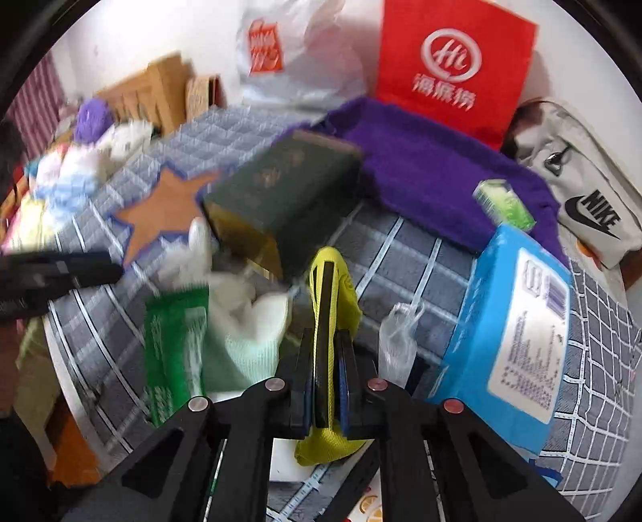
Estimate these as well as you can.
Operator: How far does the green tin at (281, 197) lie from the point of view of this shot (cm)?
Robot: 15.5
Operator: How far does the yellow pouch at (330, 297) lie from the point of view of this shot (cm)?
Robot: 10.8
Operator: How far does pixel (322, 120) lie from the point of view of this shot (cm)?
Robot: 27.6
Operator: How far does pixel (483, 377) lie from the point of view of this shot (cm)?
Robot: 10.3
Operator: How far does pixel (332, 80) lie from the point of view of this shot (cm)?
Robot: 30.8
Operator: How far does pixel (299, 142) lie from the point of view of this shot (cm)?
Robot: 19.6
